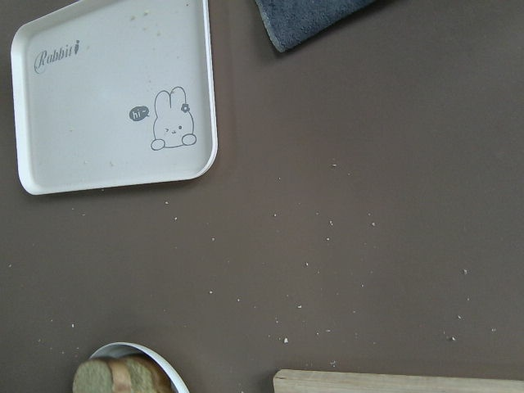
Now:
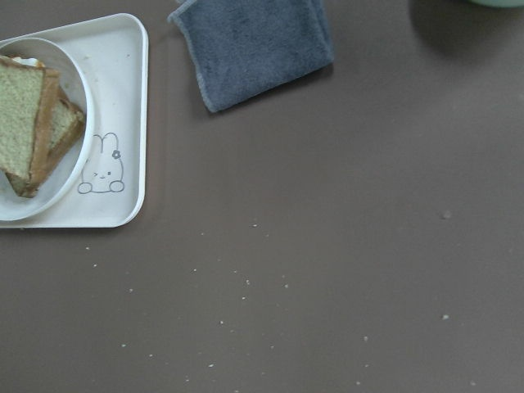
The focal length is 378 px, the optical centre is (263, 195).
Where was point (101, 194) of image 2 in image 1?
[175, 148]
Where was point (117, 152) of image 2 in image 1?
[186, 105]
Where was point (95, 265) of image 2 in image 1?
[176, 219]
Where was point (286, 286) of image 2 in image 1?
[374, 223]
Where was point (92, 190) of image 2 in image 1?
[165, 146]
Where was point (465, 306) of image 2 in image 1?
out of view
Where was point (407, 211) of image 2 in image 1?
[505, 133]
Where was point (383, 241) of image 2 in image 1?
[479, 169]
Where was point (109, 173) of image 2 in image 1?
[180, 127]
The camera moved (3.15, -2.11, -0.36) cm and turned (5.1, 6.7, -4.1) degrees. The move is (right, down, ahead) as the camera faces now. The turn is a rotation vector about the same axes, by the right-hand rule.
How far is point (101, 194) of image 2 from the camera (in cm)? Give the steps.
Same point in image 1: (175, 148)
Lens distortion: small
Without the rotation = (175, 148) rotated by (-5.1, -6.7, 4.1) degrees = (130, 173)
Disparity in x = 130 - 101 = 29 px
Pixels from centre = 130 - 263 = -133 px
Depth = (focal length · move right - pixels from centre · move ahead) / disparity = (378 · 3.15 - (-133) · (-0.36)) / 29 = (1190.7 - 47.88) / 29 = 1142.82 / 29 = 39.4 cm
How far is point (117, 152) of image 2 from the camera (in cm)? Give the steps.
Same point in image 1: (186, 105)
Lens distortion: small
Without the rotation = (186, 105) rotated by (-5.1, -6.7, 4.1) degrees = (146, 131)
Disparity in x = 146 - 117 = 29 px
Pixels from centre = 146 - 263 = -117 px
Depth = (focal length · move right - pixels from centre · move ahead) / disparity = (378 · 3.15 - (-117) · (-0.36)) / 29 = (1190.7 - 42.12) / 29 = 1148.58 / 29 = 39.6 cm
